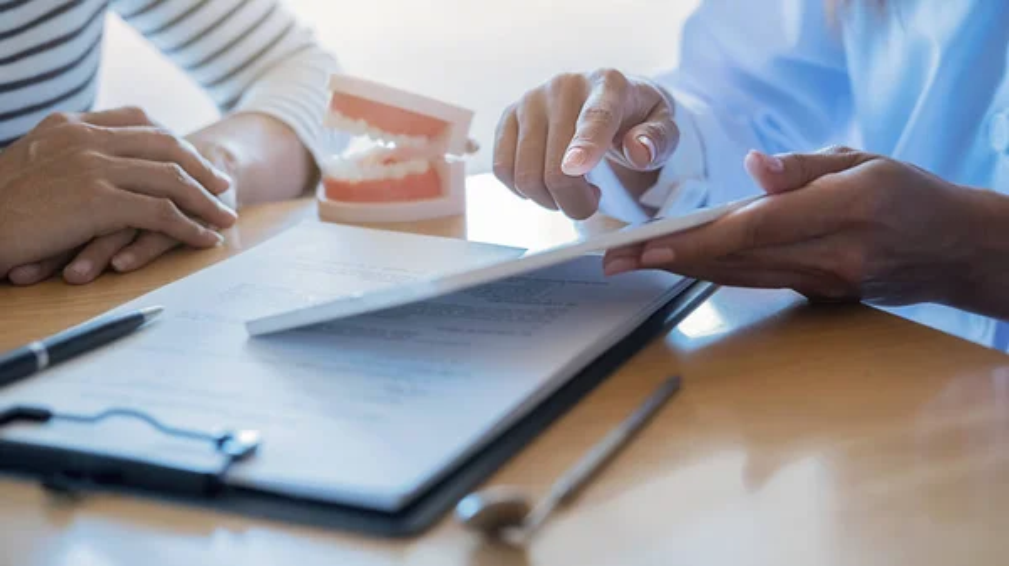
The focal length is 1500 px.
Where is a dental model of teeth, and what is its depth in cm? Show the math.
Location: (394, 155)
Edges: (325, 123), (464, 185)
Apparent size = sqrt((464 - 325)^2 + (185 - 123)^2) = 152 px
Physical size ≈ 7.0 cm
Depth = focal length * physical size / apparent size = 1500 * 7.0 / 152 = 69.1 cm
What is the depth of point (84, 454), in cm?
42.8
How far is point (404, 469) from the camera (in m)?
0.42
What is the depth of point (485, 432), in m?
0.43
